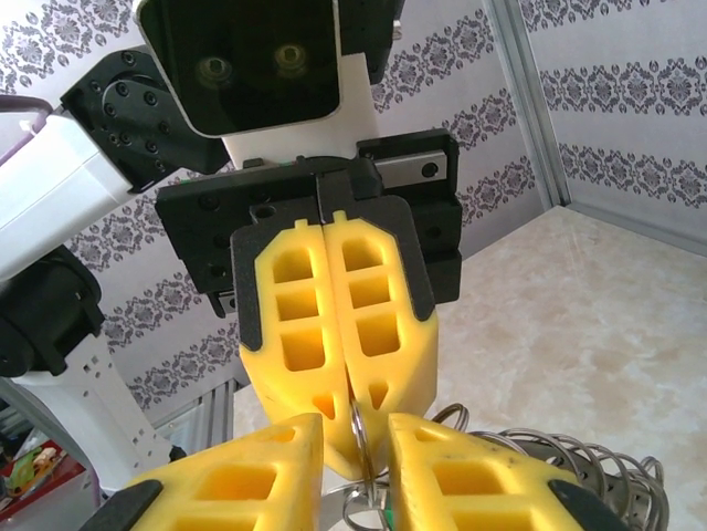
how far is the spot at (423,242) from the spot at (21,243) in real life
Measured point to point, the spot at (21,243) and the spot at (423,242) are 28 centimeters apart.
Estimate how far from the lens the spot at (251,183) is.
In this image, the depth of the spot at (251,183) is roughly 14 centimeters.
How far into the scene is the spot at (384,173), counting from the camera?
The estimated depth of the spot at (384,173) from the camera is 15 centimeters.
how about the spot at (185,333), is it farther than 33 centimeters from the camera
Yes.
